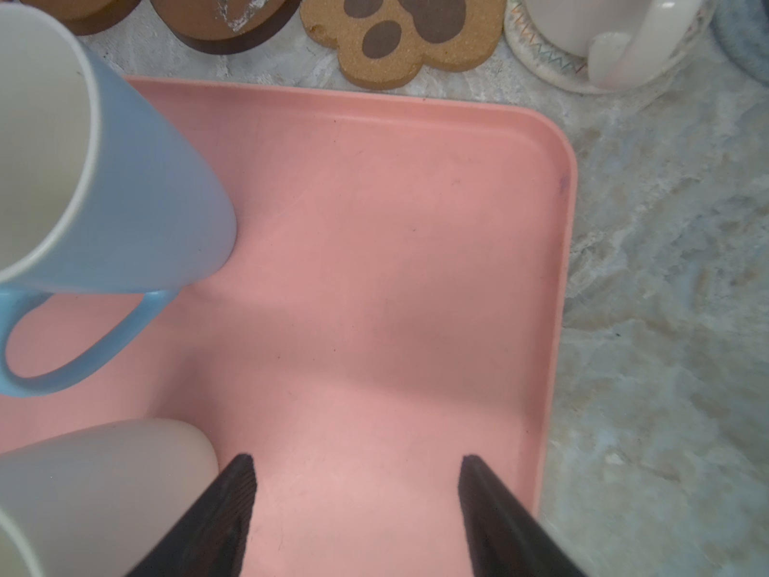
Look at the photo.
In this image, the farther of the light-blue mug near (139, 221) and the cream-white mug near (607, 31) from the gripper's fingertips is the cream-white mug.
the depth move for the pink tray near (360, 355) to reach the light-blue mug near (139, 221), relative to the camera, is closer
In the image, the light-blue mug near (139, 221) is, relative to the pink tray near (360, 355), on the left.
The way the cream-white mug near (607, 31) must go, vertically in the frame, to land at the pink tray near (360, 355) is down.
